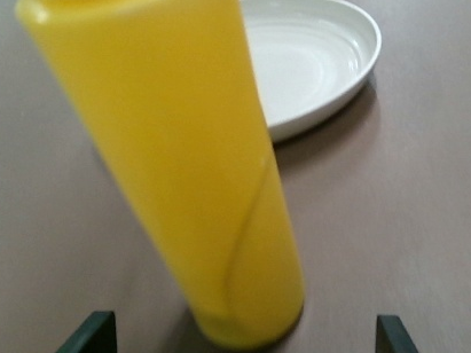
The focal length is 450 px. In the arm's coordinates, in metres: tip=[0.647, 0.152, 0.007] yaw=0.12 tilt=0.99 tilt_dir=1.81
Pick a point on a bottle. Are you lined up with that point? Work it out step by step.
Bottle: pixel (130, 8)
Going straight down, the gripper lands at: (249, 323)
Gap right in the image ≈ 0.003 m
Gap up in the image ≈ -0.005 m (measured in the arm's xy plane; from this camera angle, the point appears above the landing spot)
Image right, in the arm's axes = (cos(yaw), sin(yaw)) = (cos(0.12), sin(0.12)) = (0.993, 0.120)
Image up, in the arm's axes = (-sin(yaw), cos(yaw)) = (-0.120, 0.993)
Move = gap right × image right + gap up × image up = 0.003 × (0.993, 0.120) + (-0.005) × (-0.120, 0.993) = (0.004, -0.005) m
New position = tip + move = (0.647, 0.152) + (0.004, -0.005) = (0.651, 0.147) m
Distance to move = √(0.004² + (-0.005)²) = 0.006 m
Lined up (within 0.02 m)? 0.006 < 0.02, so yes
